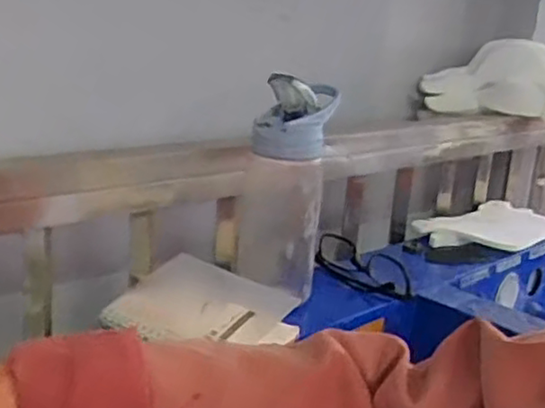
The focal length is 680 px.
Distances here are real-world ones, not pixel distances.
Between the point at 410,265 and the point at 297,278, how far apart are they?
0.500 feet

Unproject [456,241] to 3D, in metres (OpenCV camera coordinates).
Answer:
(0.233, 0.047, 0.875)

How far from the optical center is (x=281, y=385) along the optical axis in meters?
0.375

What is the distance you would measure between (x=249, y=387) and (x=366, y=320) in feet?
1.017

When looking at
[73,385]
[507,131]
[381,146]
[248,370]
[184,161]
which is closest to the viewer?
[73,385]

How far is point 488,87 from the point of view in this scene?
1.080 m

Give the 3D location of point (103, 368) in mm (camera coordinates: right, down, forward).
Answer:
(-87, 85, 349)

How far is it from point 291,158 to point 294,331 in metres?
0.154

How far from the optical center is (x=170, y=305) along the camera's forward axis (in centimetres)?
57.5

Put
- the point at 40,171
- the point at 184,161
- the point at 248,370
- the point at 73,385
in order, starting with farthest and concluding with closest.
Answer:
the point at 184,161 > the point at 40,171 > the point at 248,370 > the point at 73,385

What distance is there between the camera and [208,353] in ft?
1.245

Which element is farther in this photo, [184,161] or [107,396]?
[184,161]

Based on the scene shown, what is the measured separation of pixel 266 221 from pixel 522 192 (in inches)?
25.01

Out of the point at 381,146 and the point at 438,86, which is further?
the point at 438,86

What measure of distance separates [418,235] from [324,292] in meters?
0.230

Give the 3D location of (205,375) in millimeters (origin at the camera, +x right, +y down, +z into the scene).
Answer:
(-36, 93, 370)

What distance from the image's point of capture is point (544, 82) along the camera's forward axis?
106.2 centimetres

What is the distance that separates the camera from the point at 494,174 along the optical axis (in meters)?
1.074

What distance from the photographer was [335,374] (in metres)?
0.383

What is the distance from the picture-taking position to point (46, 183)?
0.529m

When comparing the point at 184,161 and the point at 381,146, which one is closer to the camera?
the point at 184,161

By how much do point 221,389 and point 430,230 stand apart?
571mm

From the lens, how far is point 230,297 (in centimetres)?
57.9
